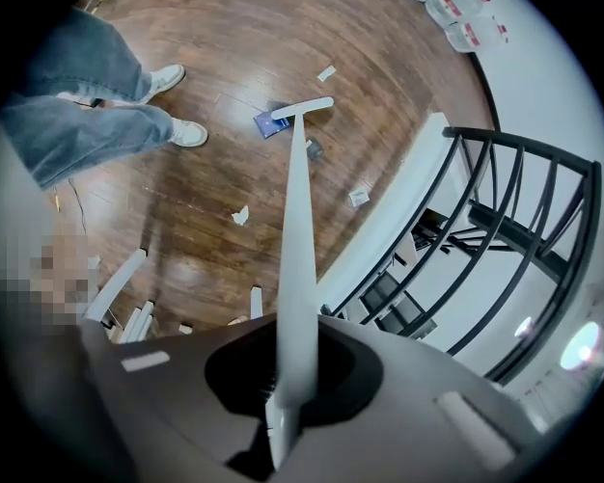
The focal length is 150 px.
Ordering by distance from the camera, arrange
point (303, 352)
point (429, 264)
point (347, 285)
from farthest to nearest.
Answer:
point (429, 264) → point (347, 285) → point (303, 352)

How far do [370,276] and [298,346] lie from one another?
822 mm

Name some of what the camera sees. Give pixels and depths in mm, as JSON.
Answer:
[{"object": "small dark scrap", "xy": [313, 147], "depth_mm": 577}, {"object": "blue scrap", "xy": [266, 123], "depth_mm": 485}]

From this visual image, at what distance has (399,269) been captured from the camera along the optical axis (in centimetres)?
469.0

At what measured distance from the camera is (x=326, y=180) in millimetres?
669

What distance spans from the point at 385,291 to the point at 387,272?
2.637 feet

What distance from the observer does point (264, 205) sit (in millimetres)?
663

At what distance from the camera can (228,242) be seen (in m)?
0.71

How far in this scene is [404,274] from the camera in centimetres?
445.9

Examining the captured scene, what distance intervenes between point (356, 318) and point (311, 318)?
630.5 centimetres

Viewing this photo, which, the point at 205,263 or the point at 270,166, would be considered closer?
the point at 270,166

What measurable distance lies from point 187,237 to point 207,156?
414 mm

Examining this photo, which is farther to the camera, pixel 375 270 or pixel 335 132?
pixel 375 270

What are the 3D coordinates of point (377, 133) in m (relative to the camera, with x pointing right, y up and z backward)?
(0.386, 0.550, -0.591)

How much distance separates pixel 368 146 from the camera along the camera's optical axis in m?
0.62

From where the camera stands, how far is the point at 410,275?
1.907 feet

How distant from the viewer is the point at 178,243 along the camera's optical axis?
2.084ft

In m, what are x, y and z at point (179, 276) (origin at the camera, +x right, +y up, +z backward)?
(-0.750, -0.215, -0.728)
